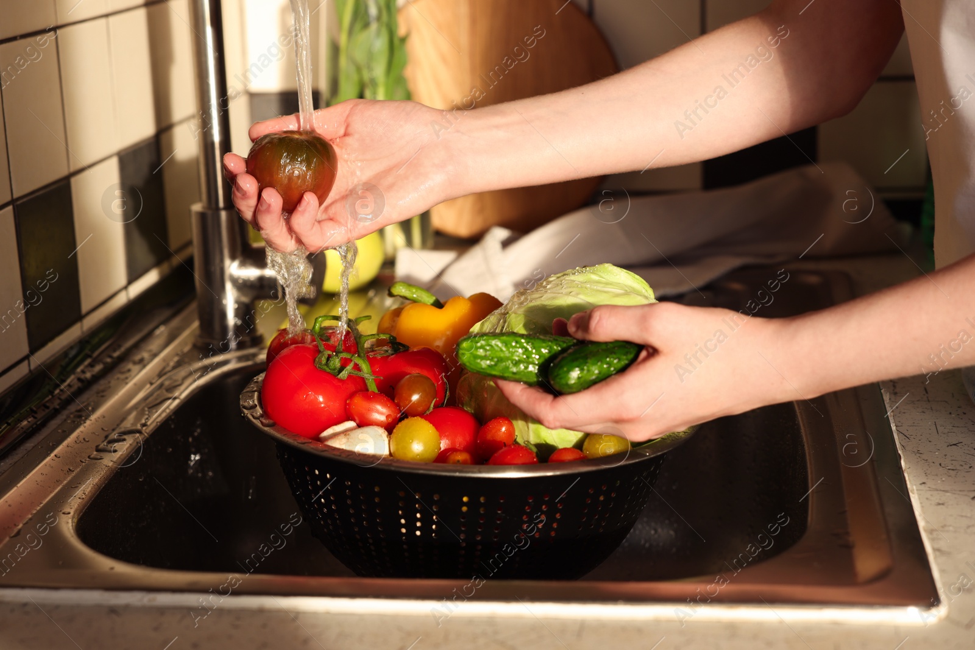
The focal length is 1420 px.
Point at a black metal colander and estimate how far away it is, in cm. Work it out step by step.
Position in the image: (463, 507)
Opposite edges: (295, 495), (635, 522)
Size in the image = √((635 - 295)² + (522 - 495)²) = 341 px
True size ≈ 17.4 cm
Depth = focal length · true size / size in the image = 1420 · 17.4 / 341 = 72.5 cm
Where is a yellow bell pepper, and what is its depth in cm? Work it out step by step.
Position in the image: (439, 321)
Opposite edges: (380, 329), (500, 305)
Size in the image = √((500 - 380)² + (329 - 305)²) = 122 px
True size ≈ 7.4 cm
Depth = focal length · true size / size in the image = 1420 · 7.4 / 122 = 86.1 cm
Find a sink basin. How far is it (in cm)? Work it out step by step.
Position in the image: (247, 499)
Opposite edges: (95, 499), (802, 493)
Size in the image = √((802 - 95)² + (499 - 493)²) = 707 px
True size ≈ 45.3 cm
Depth = focal length · true size / size in the image = 1420 · 45.3 / 707 = 91.0 cm
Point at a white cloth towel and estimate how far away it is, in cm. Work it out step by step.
Position in the image: (677, 234)
Opposite edges: (396, 273), (883, 206)
Size in the image = √((883 - 396)² + (273 - 206)²) = 492 px
True size ≈ 39.7 cm
Depth = focal length · true size / size in the image = 1420 · 39.7 / 492 = 114.6 cm
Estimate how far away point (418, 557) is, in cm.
73.6
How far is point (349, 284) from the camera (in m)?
1.099
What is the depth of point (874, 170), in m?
1.258
